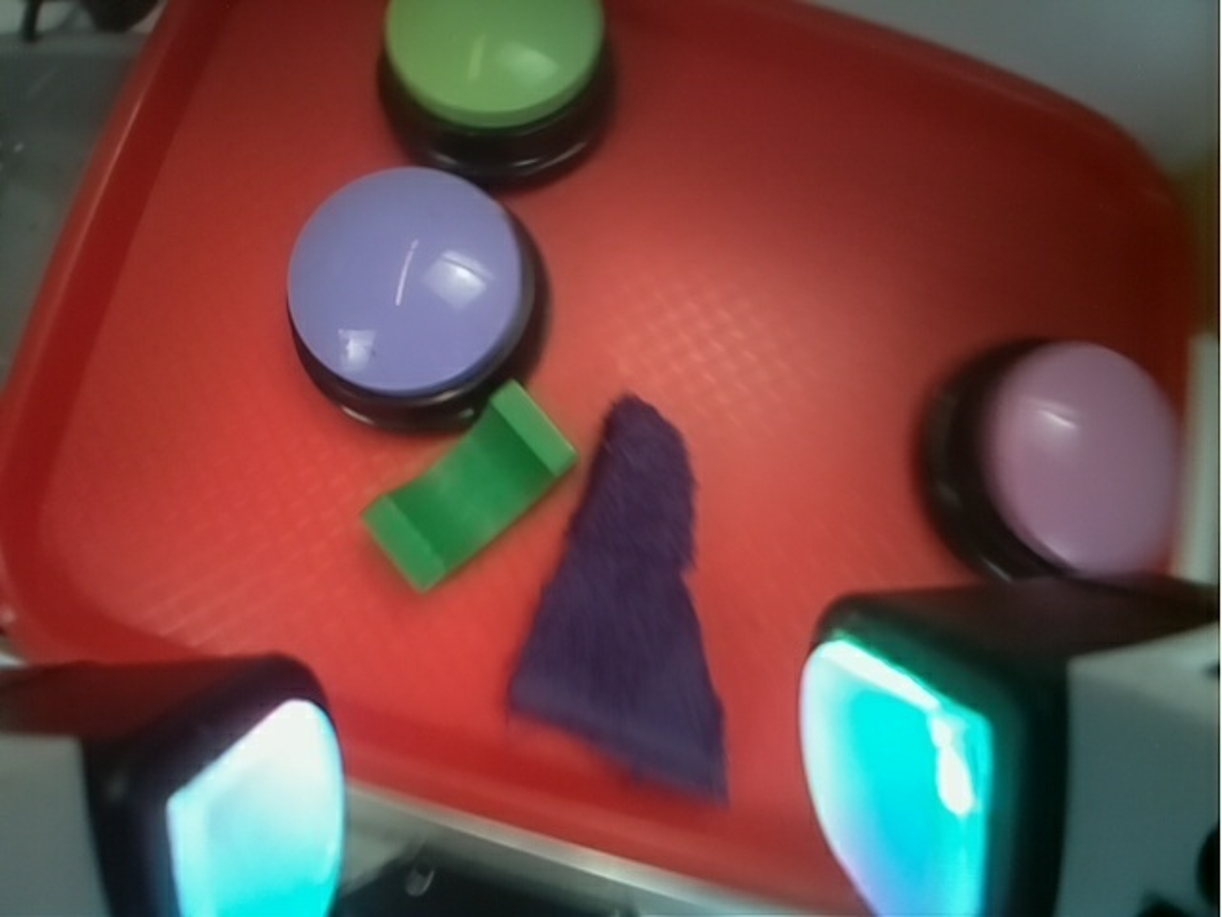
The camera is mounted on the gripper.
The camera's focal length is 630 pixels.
[request] If the camera image were flipped horizontally, on which side of the purple button at (1079, 440) would the green block at (443, 516) appear, left or right?
[reply] right
[request] If I tell you to grab whichever is farther right in the image, which do you take, the green block at (443, 516) or the purple button at (1079, 440)?
[reply] the purple button
[request] Is the red tray at (825, 205)'s pixel x-coordinate less than half the image width?
[reply] no
[request] Which side should I shove the red tray at (825, 205) from, left or right, so it slides out of the frame across the more distant side edge?
[reply] right
